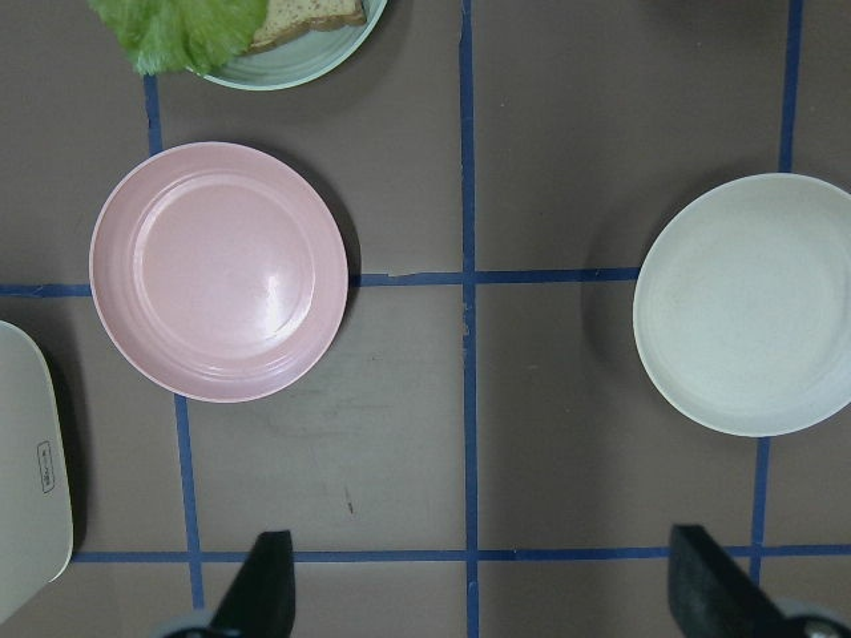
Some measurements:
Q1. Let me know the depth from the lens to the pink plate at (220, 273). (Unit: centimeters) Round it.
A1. 49 cm.

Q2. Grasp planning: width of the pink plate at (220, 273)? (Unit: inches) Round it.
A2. 8 in.

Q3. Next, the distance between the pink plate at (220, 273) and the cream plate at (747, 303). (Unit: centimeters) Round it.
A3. 42 cm.

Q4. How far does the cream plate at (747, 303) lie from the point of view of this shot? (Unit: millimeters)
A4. 478 mm.

